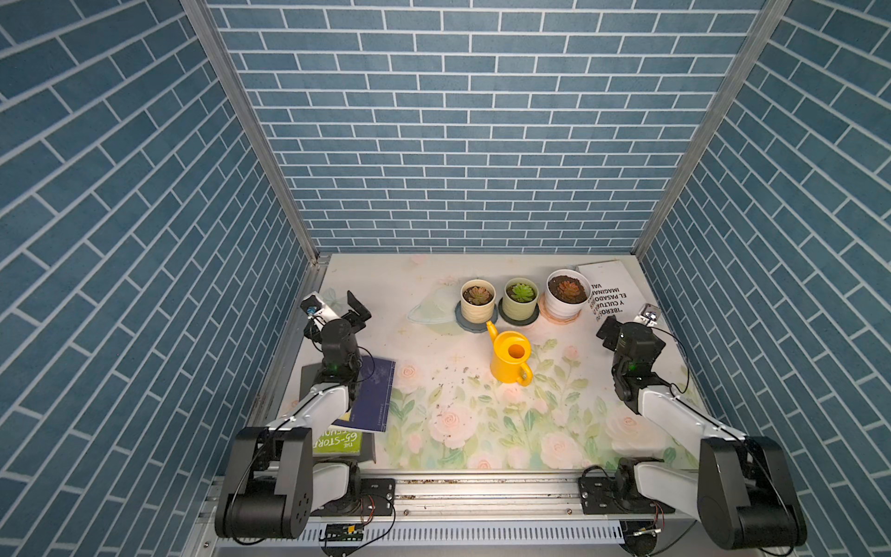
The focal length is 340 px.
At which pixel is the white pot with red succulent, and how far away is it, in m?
(568, 293), 0.997 m
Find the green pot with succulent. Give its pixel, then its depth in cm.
(520, 294), 101.3 cm
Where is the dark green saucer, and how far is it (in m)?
(501, 314), 1.054 m
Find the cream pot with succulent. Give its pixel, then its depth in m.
(478, 294), 1.010 m
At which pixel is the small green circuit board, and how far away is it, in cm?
(338, 532), 72.8 cm
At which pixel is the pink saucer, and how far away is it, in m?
(561, 321), 1.041 m
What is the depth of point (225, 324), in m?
0.806
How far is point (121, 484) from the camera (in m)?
0.559
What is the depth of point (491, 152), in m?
0.972
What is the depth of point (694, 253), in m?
0.988
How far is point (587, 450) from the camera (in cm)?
82.3
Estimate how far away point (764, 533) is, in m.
0.406
